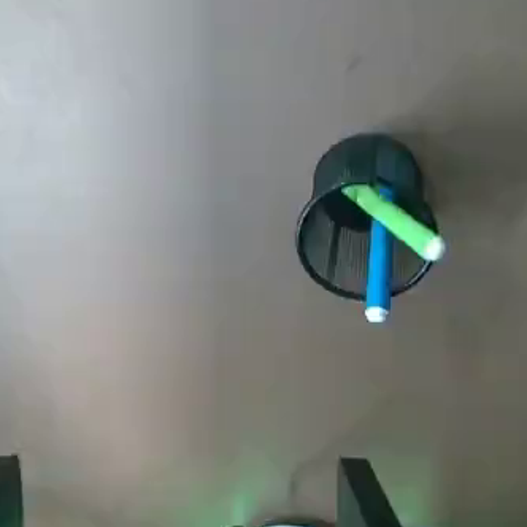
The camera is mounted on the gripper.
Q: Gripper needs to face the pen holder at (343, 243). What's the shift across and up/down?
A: right 10.6 cm, up 2.6 cm
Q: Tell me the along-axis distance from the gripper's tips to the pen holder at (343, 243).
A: 32.9 cm
